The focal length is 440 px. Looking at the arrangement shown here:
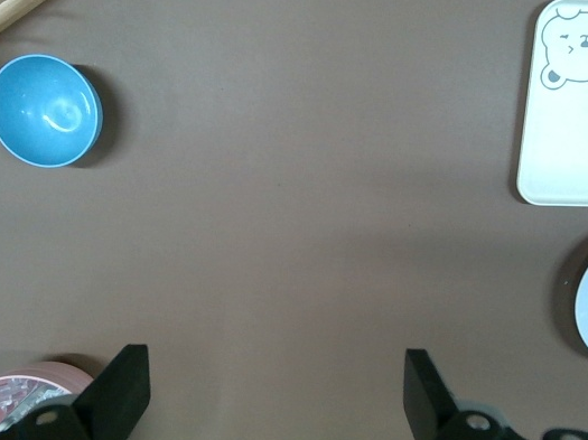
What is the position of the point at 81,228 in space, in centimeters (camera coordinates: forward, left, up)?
(61.4, 29.8, -1.2)

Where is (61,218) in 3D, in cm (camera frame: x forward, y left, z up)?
(61.1, 32.5, 0.2)

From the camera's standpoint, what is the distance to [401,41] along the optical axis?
54.9 centimetres

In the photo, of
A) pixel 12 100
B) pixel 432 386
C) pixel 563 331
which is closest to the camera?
pixel 432 386

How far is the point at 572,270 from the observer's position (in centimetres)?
61.1

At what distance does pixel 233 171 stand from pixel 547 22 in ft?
1.479

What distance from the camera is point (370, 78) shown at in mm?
560

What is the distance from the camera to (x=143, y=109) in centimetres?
57.6

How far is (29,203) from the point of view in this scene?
0.608 meters

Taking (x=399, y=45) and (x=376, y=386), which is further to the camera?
(x=376, y=386)

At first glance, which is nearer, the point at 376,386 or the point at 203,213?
the point at 203,213

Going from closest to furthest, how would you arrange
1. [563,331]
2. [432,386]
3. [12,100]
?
[432,386] < [12,100] < [563,331]

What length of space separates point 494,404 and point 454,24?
55.7 cm

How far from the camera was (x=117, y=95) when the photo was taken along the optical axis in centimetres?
57.3

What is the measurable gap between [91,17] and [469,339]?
0.685m

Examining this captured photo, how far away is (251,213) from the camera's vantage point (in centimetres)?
60.3

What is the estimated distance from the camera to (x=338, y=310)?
2.073ft

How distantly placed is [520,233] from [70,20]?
66.8 cm

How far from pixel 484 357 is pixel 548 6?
49.2 cm

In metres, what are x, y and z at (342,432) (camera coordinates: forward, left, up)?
(0.675, -0.075, -0.329)

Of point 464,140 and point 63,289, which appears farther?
point 63,289

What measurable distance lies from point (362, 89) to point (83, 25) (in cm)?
36.9

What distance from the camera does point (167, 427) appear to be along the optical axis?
68.0cm
